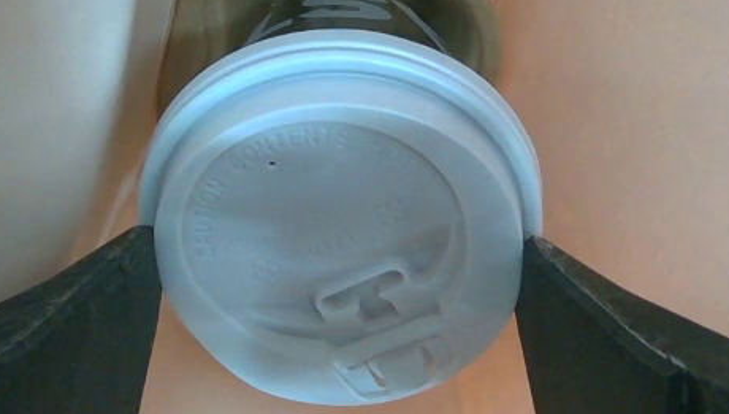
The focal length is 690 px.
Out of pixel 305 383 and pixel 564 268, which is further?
pixel 305 383

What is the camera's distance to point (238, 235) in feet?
0.449

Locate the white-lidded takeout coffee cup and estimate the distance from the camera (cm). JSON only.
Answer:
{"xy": [328, 189], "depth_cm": 13.2}

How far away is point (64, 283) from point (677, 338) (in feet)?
0.289

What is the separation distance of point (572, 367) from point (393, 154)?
48 mm

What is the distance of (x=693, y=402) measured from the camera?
73 millimetres

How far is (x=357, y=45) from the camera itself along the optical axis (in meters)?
0.126

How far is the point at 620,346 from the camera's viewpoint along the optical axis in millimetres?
90

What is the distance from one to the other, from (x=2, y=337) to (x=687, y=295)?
0.461ft

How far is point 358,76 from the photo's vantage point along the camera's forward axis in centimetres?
12.6

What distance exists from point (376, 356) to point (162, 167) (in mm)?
60

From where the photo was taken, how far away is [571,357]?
0.111 meters

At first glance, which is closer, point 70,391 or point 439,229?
point 70,391

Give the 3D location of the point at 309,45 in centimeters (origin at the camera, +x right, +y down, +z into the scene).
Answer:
(-1.0, -3.0, 12.6)

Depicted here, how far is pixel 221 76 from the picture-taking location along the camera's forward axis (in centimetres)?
12.7

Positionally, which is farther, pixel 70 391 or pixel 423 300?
pixel 423 300

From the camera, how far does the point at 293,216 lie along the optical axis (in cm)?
13.5

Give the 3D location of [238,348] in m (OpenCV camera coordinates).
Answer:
(-0.027, 0.030, 0.147)
